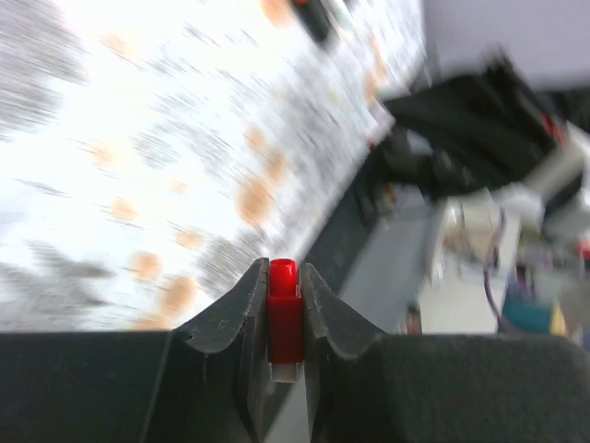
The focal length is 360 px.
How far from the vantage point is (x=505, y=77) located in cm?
28.6

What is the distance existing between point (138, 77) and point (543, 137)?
28.4 centimetres

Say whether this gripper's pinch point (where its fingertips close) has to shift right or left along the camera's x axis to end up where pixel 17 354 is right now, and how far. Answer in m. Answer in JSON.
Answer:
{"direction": "left", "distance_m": 0.023}

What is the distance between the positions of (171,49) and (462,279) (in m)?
1.07

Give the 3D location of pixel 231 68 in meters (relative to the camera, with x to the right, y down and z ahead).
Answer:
(-0.041, -0.115, 0.266)

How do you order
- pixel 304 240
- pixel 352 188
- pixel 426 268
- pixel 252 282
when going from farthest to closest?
pixel 426 268 → pixel 352 188 → pixel 304 240 → pixel 252 282

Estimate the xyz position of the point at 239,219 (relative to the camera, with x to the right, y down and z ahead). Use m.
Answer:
(-0.041, -0.005, 0.306)

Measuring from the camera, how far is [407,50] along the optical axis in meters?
0.54

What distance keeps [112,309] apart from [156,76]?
0.15 metres

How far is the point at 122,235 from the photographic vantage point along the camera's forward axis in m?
0.22

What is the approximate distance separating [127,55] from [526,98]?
0.943ft

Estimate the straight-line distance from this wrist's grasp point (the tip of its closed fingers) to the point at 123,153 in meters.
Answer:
0.13

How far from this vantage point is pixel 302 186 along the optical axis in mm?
377

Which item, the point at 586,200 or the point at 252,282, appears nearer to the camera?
the point at 252,282

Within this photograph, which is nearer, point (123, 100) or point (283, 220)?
point (123, 100)

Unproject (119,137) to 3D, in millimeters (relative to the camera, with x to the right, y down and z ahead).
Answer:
(-97, -51, 207)

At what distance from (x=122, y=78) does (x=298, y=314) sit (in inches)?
6.73

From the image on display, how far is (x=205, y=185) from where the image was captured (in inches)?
10.56

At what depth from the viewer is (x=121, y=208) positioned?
21.7 cm

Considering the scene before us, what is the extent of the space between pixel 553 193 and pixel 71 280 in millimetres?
338

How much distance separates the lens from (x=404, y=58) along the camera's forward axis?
0.54m

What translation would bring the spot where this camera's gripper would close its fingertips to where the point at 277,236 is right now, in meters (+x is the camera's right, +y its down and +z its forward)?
(-0.009, -0.006, 0.208)

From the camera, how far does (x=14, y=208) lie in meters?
0.17

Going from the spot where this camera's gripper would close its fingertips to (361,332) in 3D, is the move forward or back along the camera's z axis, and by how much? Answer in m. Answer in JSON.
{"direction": "back", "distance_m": 0.073}

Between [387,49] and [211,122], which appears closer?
[211,122]

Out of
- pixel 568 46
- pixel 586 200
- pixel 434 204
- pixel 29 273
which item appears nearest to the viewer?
pixel 29 273

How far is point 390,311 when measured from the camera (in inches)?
29.70
